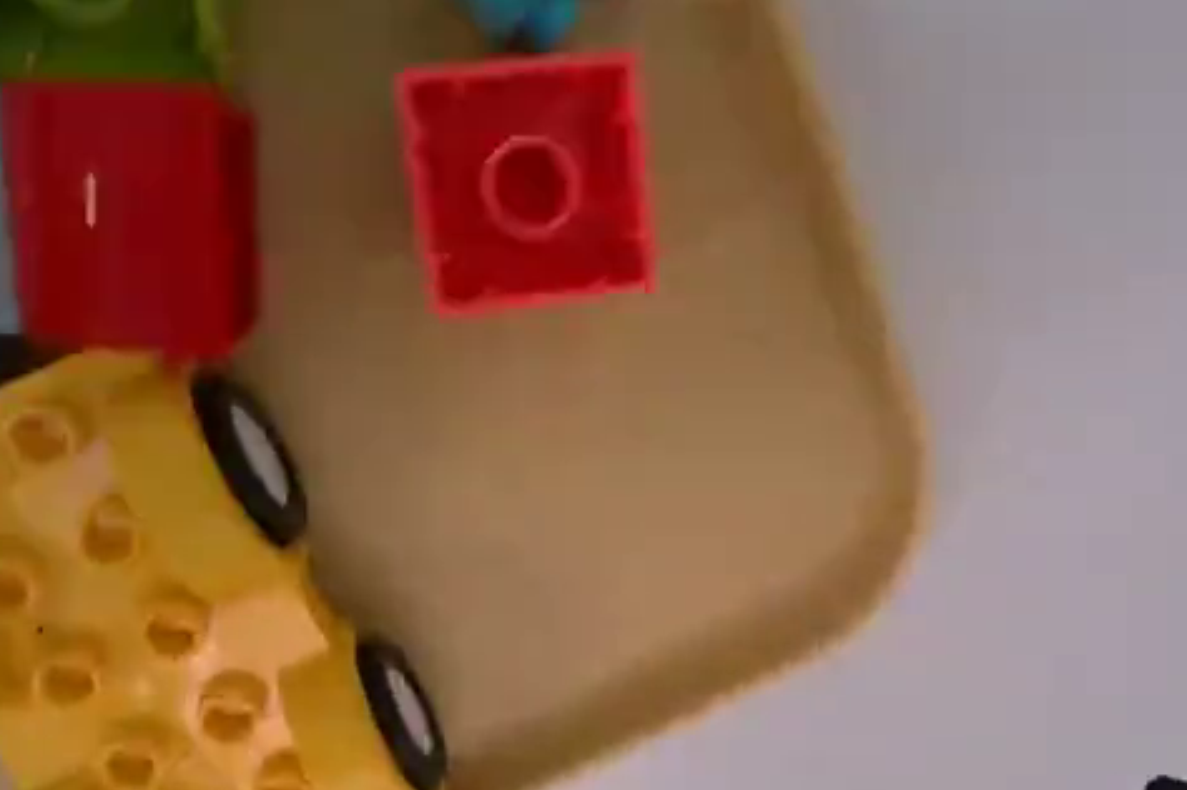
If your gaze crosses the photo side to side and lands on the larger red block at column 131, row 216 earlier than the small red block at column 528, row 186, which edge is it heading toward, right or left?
Right.
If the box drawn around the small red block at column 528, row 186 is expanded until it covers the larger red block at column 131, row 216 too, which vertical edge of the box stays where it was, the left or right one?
Right.
